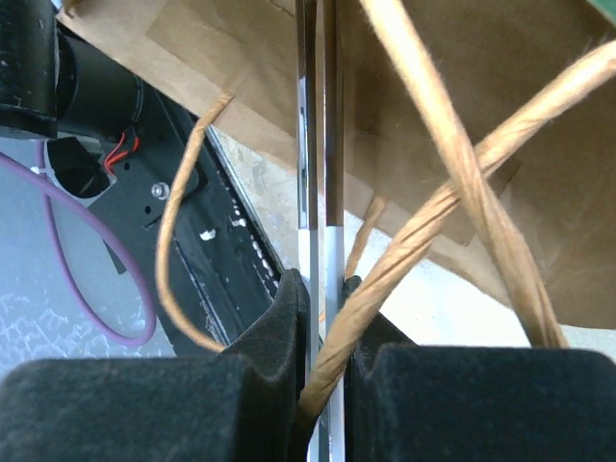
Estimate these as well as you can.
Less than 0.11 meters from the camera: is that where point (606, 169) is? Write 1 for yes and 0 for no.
0
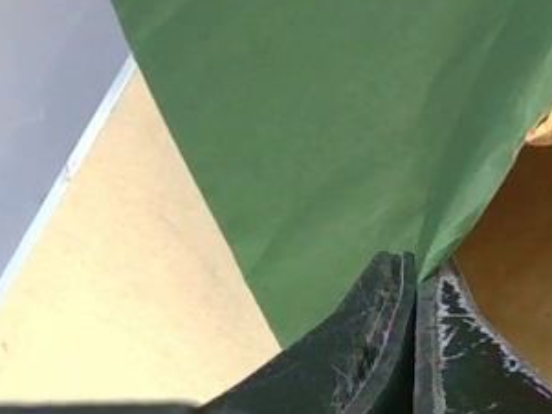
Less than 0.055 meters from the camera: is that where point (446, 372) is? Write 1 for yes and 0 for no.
0
